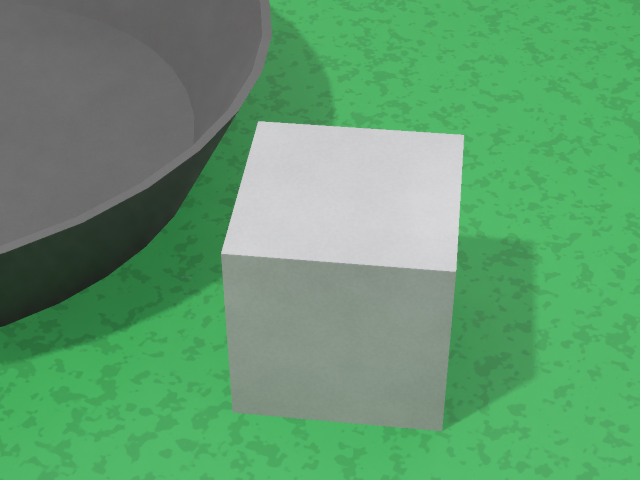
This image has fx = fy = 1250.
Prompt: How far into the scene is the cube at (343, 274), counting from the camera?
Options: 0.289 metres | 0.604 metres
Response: 0.289 metres

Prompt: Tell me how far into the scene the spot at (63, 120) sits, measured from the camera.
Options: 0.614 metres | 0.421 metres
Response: 0.421 metres

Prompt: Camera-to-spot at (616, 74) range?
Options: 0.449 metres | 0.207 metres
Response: 0.449 metres

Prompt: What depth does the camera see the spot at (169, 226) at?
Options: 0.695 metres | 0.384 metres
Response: 0.384 metres

